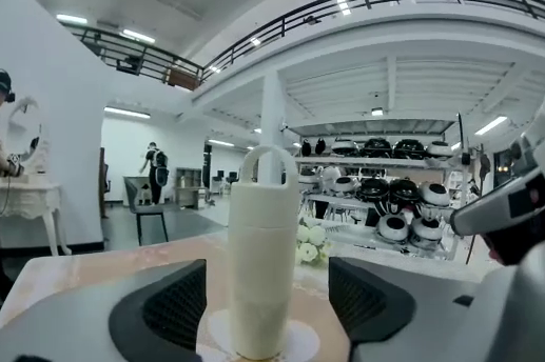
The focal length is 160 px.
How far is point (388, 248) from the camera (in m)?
1.247
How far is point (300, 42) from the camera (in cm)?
163.0
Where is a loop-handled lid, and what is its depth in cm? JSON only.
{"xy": [259, 206], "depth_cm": 11.4}
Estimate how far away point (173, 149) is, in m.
4.289
